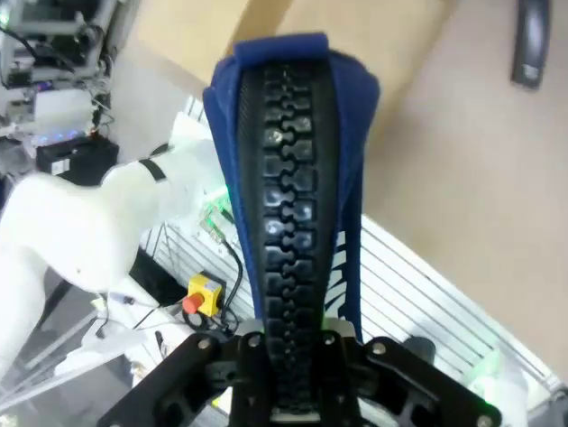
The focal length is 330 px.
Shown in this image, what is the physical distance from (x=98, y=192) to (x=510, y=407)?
795 millimetres

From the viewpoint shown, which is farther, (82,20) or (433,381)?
(82,20)

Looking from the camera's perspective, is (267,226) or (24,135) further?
(24,135)

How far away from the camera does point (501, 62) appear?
27.9 cm

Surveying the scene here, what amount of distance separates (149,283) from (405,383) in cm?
91.1

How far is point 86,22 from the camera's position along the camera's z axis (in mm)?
1487

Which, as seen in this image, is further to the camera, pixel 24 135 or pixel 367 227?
pixel 24 135

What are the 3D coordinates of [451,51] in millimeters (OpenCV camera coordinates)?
(190, -184, 303)

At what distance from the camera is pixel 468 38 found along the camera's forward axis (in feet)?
0.94

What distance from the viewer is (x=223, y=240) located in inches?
24.89

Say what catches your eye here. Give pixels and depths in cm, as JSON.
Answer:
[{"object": "pouch", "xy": [341, 132], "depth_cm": 7.7}]

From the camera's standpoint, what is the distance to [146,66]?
1.621 ft

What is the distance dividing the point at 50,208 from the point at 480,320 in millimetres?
722

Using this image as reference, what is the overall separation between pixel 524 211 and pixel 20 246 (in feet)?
2.06

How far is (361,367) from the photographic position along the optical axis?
96 mm

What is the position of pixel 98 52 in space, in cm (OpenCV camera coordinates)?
(-120.0, -104.8, 168.2)

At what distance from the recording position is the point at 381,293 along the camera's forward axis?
1.923 ft

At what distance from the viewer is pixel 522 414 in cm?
40.7
